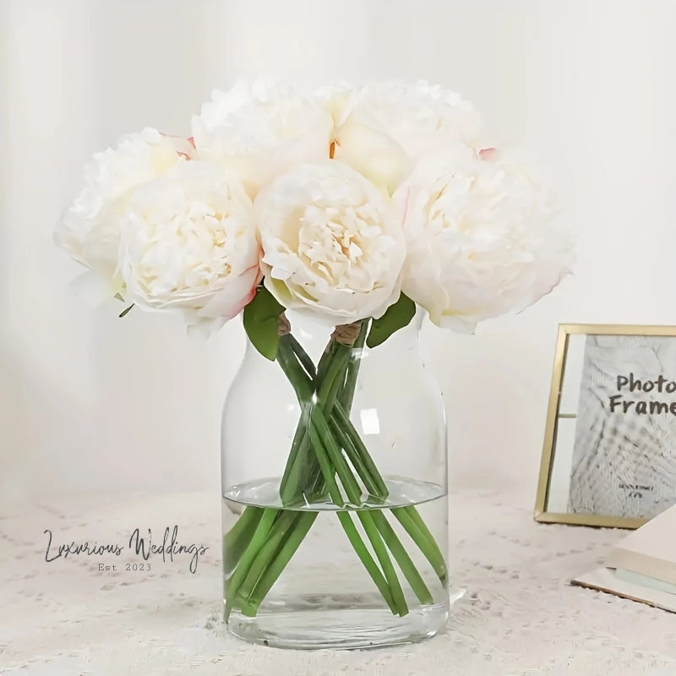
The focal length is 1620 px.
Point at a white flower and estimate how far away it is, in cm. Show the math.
Pixel: (478, 237)
Endpoints: (441, 149), (507, 310)
Size in the image = √((507 − 441)² + (310 − 149)²) = 174 px
True size ≈ 8.7 cm
Distance = focal length × true size / size in the image = 1620 × 8.7 / 174 = 81.0 cm
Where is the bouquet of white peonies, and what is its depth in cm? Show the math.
Pixel: (326, 258)
Endpoints: (292, 89), (398, 613)
Size in the image = √((398 − 292)² + (613 − 89)²) = 535 px
True size ≈ 27.1 cm
Distance = focal length × true size / size in the image = 1620 × 27.1 / 535 = 82.1 cm
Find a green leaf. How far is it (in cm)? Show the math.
Pixel: (264, 323)
Endpoints: (260, 286), (266, 358)
Size in the image = √((266 − 260)² + (358 − 286)²) = 72 px
True size ≈ 3.8 cm
Distance = focal length × true size / size in the image = 1620 × 3.8 / 72 = 85.5 cm
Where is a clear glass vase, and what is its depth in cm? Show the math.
Pixel: (335, 491)
Endpoints: (335, 329), (335, 646)
Size in the image = 646 − 329 = 317 px
True size ≈ 17.3 cm
Distance = focal length × true size / size in the image = 1620 × 17.3 / 317 = 88.4 cm
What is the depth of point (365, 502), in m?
0.876
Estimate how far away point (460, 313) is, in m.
0.837
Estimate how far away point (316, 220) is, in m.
0.794
